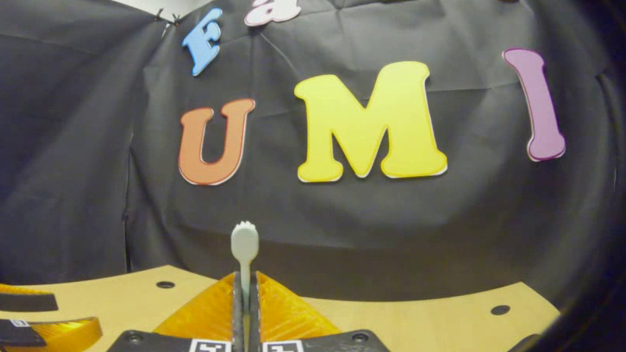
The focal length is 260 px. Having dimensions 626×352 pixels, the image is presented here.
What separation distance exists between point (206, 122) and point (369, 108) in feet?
1.889

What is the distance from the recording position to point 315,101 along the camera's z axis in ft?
2.242

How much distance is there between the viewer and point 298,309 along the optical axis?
4.12 inches

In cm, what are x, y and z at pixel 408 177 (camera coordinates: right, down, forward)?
(23.2, 0.6, 56.8)

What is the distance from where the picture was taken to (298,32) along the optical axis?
74.6 centimetres

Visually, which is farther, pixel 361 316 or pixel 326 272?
pixel 326 272

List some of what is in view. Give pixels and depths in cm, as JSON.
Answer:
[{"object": "toothbrush", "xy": [244, 248], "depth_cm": 12.6}]

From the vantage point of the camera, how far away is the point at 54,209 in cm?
54.6

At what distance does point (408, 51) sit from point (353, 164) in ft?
1.331

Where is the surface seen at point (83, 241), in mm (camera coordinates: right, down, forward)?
(-879, 326, 640)

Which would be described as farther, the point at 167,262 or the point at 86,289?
the point at 167,262

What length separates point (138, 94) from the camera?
3.200 ft

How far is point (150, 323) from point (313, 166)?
23.55 inches

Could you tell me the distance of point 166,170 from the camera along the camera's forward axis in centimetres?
85.6

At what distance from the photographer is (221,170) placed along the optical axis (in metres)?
0.763

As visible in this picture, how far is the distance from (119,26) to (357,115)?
1.392 m

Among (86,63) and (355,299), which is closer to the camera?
(355,299)

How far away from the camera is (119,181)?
2.820ft
